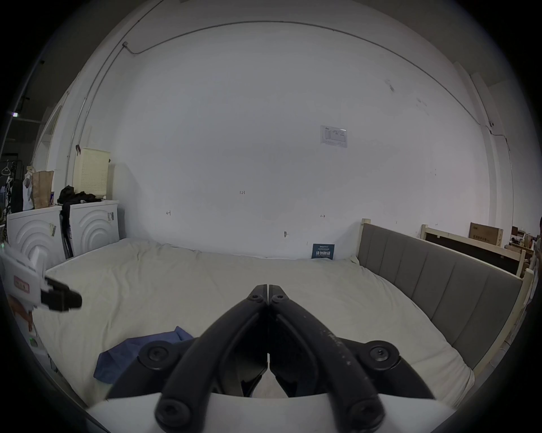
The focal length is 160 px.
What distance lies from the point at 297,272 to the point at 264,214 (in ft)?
1.584

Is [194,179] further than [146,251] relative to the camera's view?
Yes

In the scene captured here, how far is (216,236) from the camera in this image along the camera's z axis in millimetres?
1193

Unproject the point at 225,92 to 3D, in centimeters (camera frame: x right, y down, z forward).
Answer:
(-39.3, -106.5, 106.0)

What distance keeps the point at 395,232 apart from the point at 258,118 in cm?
122.2

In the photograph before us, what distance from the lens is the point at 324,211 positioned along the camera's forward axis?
1168 mm

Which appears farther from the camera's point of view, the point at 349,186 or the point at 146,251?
the point at 349,186

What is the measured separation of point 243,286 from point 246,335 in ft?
2.349

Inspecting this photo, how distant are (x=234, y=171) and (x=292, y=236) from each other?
0.647m

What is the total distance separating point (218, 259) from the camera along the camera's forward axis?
1.002 meters

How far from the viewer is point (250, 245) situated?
119.7cm

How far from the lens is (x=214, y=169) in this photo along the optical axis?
3.746ft

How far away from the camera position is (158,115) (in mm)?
1078

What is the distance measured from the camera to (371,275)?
0.793 meters

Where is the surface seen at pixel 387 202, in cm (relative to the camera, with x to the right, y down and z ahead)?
(101.0, -12.4, 115.2)

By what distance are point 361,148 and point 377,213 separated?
56.6cm

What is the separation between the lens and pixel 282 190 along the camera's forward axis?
3.789 ft

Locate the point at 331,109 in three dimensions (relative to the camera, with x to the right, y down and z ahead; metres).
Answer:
(0.496, -0.888, 1.074)

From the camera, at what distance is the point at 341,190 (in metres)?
1.149

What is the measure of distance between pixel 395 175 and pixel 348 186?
522 millimetres
